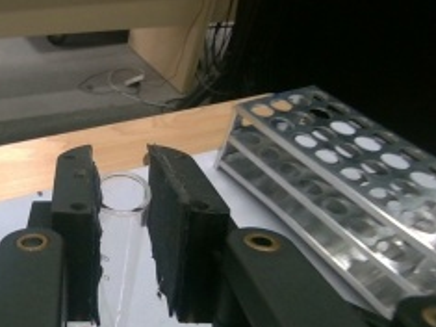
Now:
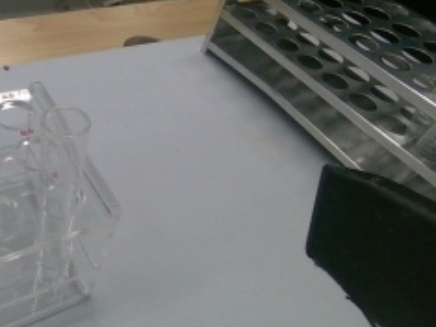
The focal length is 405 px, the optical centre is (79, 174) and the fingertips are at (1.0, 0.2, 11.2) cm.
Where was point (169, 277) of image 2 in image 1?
out of view
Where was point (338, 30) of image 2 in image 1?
[332, 163]
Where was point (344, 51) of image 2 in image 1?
[336, 184]
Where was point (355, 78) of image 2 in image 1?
[350, 205]
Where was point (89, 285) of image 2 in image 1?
out of view
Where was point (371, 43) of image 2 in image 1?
[362, 174]
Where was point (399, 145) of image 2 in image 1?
[396, 272]
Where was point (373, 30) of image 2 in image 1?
[364, 163]
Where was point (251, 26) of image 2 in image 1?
[256, 152]
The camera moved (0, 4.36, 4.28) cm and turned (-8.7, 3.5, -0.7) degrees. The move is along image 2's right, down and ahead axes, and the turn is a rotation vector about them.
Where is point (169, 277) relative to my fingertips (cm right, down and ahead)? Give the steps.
Same point in image 1: out of view, so can't triangulate
Estimated depth ≈ 21.2 cm
Right of the camera = (x − centre x) × depth / focal length = (169 − 79) × 21.2 / 405 = 4.7 cm
Down from the camera = (y − centre y) × depth / focal length = (277 − 174) × 21.2 / 405 = 5.4 cm
Offset = (right, down, depth) − fingertips = (4.7, 5.4, 21.2) − (1.0, 0.2, 11.2) = (3.7, 5.2, 10.0) cm
Between the fingers? no
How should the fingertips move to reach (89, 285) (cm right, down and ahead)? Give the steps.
Same point in image 1: out of view, so can't triangulate
Estimated depth ≈ 19.3 cm
Right of the camera = (x − centre x) × depth / focal length = (89 − 79) × 19.3 / 405 = 0.5 cm
Down from the camera = (y − centre y) × depth / focal length = (285 − 174) × 19.3 / 405 = 5.3 cm
Offset = (right, down, depth) − fingertips = (0.5, 5.3, 19.3) − (1.0, 0.2, 11.2) = (-0.5, 5.1, 8.1) cm
Between the fingers? no
